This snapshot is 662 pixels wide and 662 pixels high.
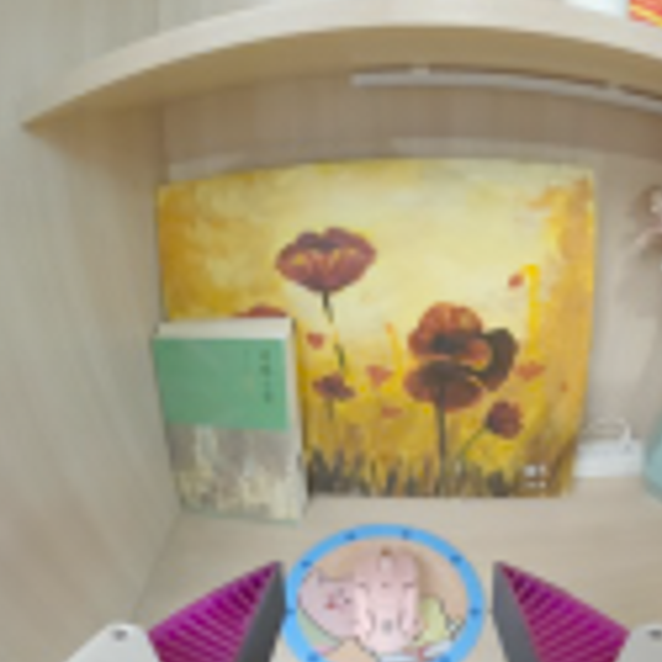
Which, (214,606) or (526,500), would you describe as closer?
(214,606)

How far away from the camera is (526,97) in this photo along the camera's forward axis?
43.1 centimetres

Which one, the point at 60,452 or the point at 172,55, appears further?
the point at 60,452

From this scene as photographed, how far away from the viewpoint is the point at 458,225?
0.458 m

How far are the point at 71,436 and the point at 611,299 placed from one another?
2.054 ft

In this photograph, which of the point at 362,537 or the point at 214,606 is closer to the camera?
the point at 214,606

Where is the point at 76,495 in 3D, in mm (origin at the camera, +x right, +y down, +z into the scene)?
(-249, 146, 374)

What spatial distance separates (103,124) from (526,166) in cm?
43.6

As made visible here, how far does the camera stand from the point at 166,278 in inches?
21.49

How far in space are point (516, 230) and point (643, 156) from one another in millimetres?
202

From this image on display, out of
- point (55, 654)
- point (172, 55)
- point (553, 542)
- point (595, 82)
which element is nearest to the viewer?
point (172, 55)

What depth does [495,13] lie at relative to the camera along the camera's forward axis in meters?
0.205

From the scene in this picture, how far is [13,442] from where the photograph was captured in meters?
0.302

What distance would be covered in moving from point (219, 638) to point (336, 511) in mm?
479

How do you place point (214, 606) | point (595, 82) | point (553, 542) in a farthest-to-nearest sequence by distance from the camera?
1. point (553, 542)
2. point (595, 82)
3. point (214, 606)

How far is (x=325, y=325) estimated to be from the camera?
0.517 meters

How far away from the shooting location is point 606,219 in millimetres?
468

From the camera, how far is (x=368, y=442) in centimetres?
54.1

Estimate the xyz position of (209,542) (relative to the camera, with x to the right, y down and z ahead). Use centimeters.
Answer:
(-15.8, 25.7, 52.1)

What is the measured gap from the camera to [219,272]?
1.739 ft

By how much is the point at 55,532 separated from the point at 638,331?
70.8cm

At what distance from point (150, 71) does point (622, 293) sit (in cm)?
55.9

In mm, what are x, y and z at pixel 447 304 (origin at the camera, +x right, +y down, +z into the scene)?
(122, -30, 481)
